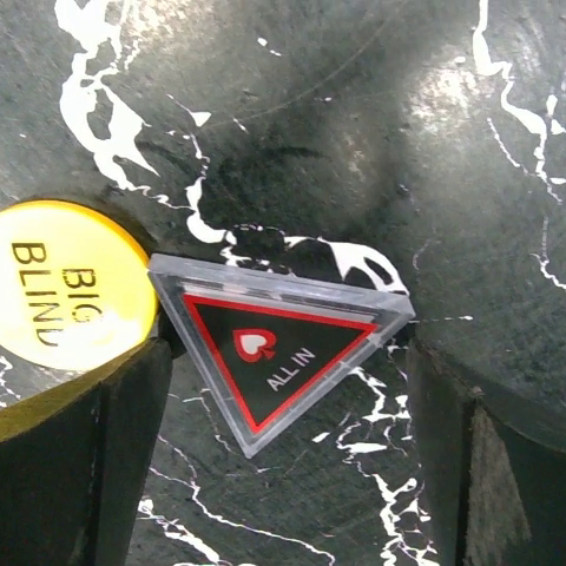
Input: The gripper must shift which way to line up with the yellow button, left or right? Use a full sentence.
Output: Horizontally, the yellow button is offset from the gripper to the left.
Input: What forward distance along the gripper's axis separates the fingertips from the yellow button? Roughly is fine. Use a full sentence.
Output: Along the gripper's pointing direction, the yellow button lies ahead of the fingertips by 7 millimetres.
